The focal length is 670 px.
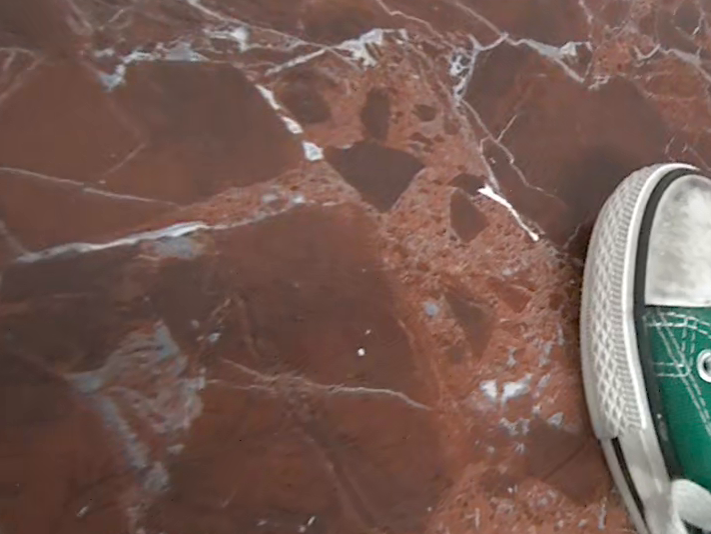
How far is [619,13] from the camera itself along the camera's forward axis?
0.302 m

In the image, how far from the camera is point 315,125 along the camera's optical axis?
228mm

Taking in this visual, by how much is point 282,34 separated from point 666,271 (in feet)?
0.474

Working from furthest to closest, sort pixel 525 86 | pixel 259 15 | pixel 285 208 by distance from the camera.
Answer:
pixel 525 86
pixel 259 15
pixel 285 208

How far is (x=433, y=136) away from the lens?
0.241 meters

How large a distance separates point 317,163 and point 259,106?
0.023 metres

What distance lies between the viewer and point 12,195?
19.4 cm

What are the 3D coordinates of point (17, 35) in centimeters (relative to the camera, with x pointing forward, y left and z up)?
(21.1, 8.4, 5.6)

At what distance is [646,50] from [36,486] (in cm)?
27.9

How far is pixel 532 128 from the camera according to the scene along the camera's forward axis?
257 mm

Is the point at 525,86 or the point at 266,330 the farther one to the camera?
the point at 525,86

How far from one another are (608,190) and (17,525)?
0.693ft

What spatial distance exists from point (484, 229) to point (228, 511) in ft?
0.383

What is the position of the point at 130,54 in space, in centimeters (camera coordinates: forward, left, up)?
(21.9, 6.0, 5.5)

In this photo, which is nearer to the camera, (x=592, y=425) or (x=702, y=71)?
(x=592, y=425)

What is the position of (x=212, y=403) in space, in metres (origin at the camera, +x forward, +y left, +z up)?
(0.187, 0.034, -0.033)

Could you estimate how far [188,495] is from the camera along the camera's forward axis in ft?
0.579

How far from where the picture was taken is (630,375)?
0.650 feet

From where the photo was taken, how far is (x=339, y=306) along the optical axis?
20.7cm

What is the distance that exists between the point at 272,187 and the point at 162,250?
3.6 centimetres

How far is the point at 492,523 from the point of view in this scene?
0.194 metres

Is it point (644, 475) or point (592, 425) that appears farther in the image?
point (592, 425)

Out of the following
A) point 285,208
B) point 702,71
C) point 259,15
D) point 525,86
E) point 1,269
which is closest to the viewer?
point 1,269
